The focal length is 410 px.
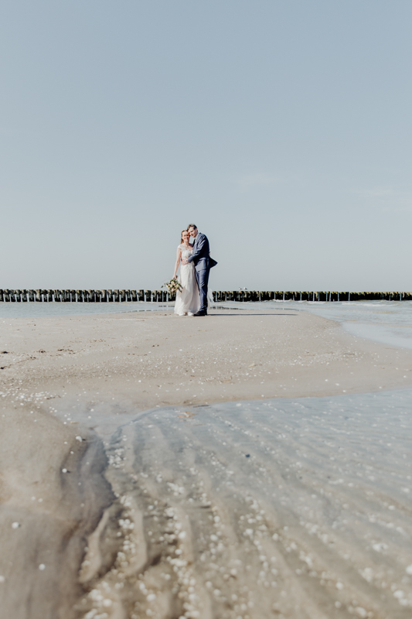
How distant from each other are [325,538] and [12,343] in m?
5.87

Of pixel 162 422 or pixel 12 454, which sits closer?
pixel 12 454

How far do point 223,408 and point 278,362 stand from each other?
197 centimetres

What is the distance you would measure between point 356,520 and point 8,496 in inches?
58.5

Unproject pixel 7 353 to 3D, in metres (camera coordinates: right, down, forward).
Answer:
(-2.61, 0.58, 5.35)

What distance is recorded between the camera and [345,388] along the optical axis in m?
3.96

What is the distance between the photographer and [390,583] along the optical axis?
1.29m

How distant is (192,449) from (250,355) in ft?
10.4

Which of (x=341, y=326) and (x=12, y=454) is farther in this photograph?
(x=341, y=326)

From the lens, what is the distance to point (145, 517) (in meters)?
1.66

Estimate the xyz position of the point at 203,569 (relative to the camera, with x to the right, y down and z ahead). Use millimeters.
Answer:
(-8, 863, 1354)

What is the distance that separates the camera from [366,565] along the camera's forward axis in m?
1.38

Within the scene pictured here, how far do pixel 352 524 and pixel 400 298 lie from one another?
5049 cm

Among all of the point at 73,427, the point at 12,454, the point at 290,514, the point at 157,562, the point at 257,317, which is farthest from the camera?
the point at 257,317

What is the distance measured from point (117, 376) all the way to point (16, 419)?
4.95 ft

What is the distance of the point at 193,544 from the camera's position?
1.49 metres

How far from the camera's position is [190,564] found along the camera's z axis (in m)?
1.38

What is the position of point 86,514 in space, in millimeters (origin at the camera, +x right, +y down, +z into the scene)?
(-493, 848, 1691)

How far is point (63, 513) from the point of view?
1692 mm

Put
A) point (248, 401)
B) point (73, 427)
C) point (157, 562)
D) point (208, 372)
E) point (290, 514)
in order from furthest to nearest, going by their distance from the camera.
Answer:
point (208, 372) → point (248, 401) → point (73, 427) → point (290, 514) → point (157, 562)

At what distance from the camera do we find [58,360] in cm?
494

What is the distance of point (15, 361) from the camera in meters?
4.82
